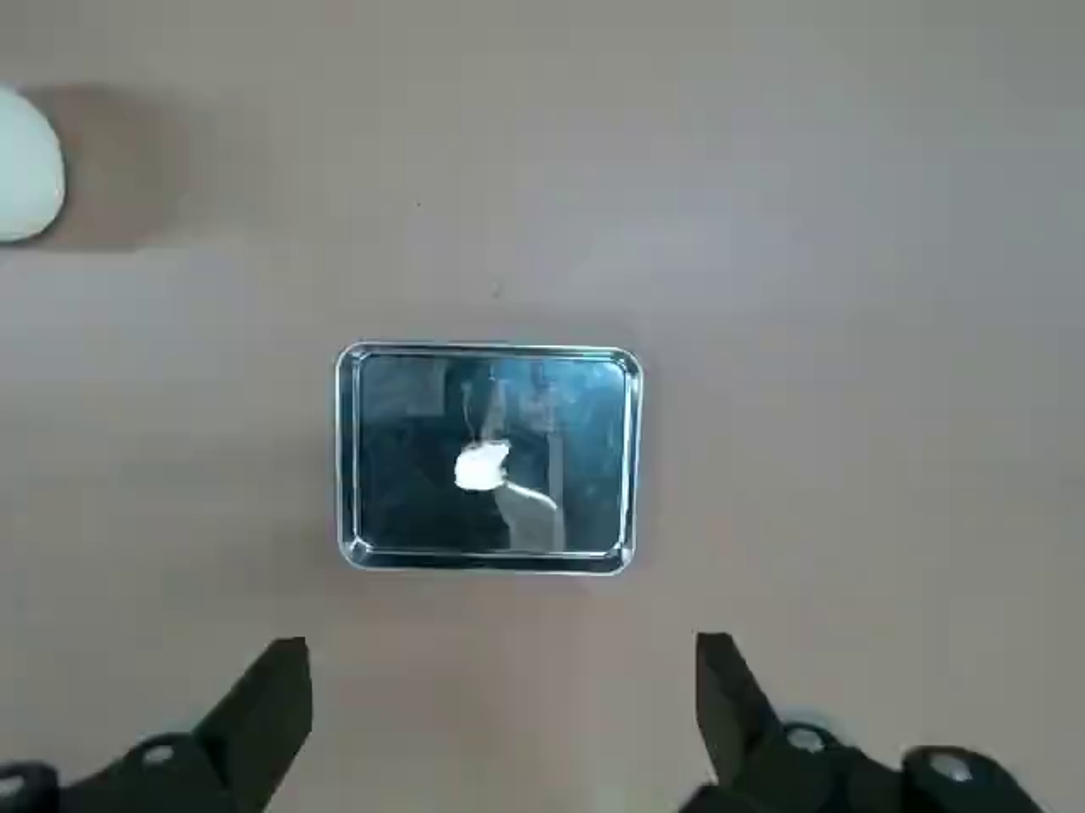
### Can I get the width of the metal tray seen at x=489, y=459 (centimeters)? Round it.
27 cm.

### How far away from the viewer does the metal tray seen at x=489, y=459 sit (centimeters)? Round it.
59 cm.

